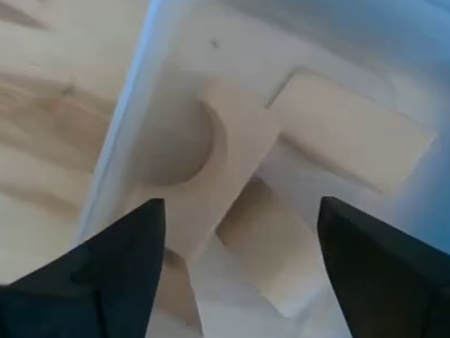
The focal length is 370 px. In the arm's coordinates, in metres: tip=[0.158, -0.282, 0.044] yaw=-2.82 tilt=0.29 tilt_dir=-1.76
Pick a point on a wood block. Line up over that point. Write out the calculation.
Wood block: at (269, 240)
Spot straight below the gripper: (225, 195)
Error right in the picture ≈ 0.019 m
Error up in the picture ≈ -0.021 m
Picture right, in the arm's axes = (cos(yaw), sin(yaw)) = (cos(-2.82), sin(-2.82)) = (-0.949, -0.316)
Picture up, in the arm's axes = (-sin(yaw), cos(yaw)) = (0.316, -0.949)
Move = error right × picture right + error up × picture up = 0.019 × (-0.949, -0.316) + (-0.021) × (0.316, -0.949) = (-0.025, 0.014) m
New position = tip + move = (0.158, -0.282) + (-0.025, 0.014) = (0.133, -0.268) m
Distance to move = √((-0.025)² + 0.014²) = 0.029 m
Lined up before the move (within 0.02 m)? 0.029 ≥ 0.02, so no
